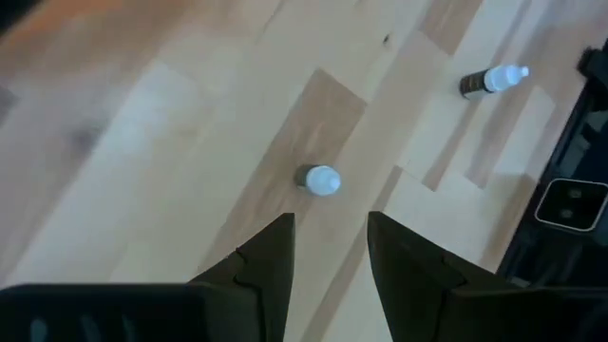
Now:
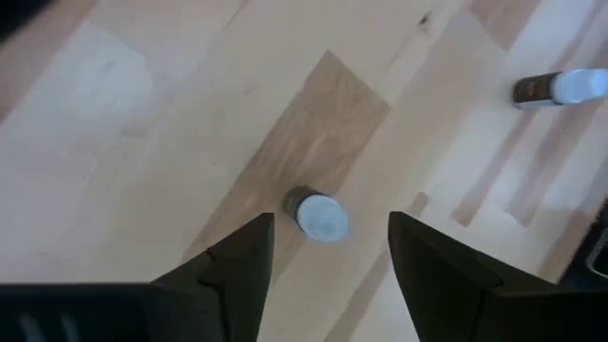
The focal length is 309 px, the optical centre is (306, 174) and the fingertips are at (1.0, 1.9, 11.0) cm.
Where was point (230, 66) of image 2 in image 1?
[251, 81]
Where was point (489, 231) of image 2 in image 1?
[453, 193]
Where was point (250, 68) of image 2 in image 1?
[265, 83]
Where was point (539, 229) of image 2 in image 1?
[493, 190]
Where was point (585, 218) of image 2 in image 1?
[531, 180]
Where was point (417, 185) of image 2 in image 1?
[393, 160]
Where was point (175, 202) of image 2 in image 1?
[218, 180]
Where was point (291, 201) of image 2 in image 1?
[300, 174]
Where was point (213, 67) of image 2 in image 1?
[240, 83]
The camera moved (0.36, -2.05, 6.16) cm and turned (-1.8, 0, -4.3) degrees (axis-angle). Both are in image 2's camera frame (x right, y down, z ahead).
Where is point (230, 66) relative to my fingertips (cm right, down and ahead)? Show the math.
Same point in image 1: (251, 81)
Lens distortion: small
Corrected for the turn = (251, 81) rotated by (1.8, 0, 4.3) degrees = (258, 66)
Shift in x = 258 - 230 = 28 px
Pixels from centre = 258 - 306 = -48 px
Depth = (focal length * move right - pixels from centre * move ahead) / shift = (309 * 0.36 - (-48) * 6.16) / 28 = (111.24 - (-295.68)) / 28 = 406.92 / 28 = 14.5 cm
Right of the camera = (x - centre x) * depth / focal length = (230 - 306) * 14.5 / 309 = -3.6 cm
Down from the camera = (y - centre y) * depth / focal length = (66 - 174) * 14.5 / 309 = -5.1 cm
From the fingertips = (right, down, depth) - fingertips = (-3.6, -5.1, 14.5) - (1.0, 1.9, 11.0) = (-4.6, -7.0, 3.5) cm
Would closing now pinch that exact spot? no
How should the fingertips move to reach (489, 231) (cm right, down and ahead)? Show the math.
Same point in image 1: (453, 193)
Lens distortion: small
Corrected for the turn = (453, 193) rotated by (1.8, 0, 4.3) degrees = (451, 194)
Shift in x = 451 - 489 = -38 px
Pixels from centre = 451 - 306 = 145 px
Depth = (focal length * move right - pixels from centre * move ahead) / shift = (309 * 0.36 - 145 * 6.16) / (-38) = (111.24 - 893.2) / (-38) = -781.96 / (-38) = 20.6 cm
Right of the camera ≈ 12.4 cm
Down from the camera ≈ 3.9 cm
From the fingertips = (right, down, depth) - fingertips = (12.4, 3.9, 20.6) - (1.0, 1.9, 11.0) = (11.4, 2.0, 9.6) cm
Would closing now pinch that exact spot? no
